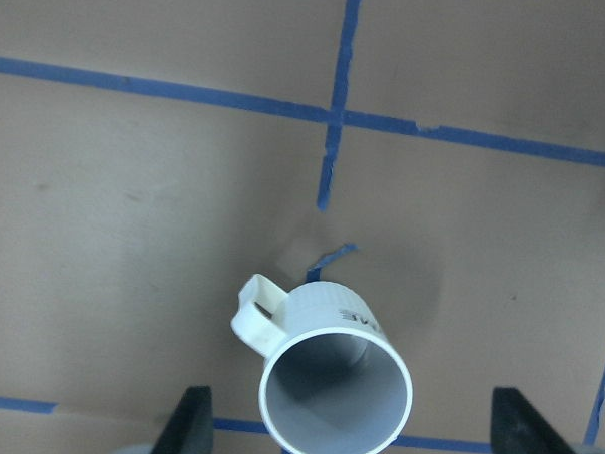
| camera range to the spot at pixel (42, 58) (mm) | 326 |
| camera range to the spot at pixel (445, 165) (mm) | 344 |
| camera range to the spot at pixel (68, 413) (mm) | 380 |
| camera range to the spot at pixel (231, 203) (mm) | 348 |
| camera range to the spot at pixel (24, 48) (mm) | 324 |
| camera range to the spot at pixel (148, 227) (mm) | 351 |
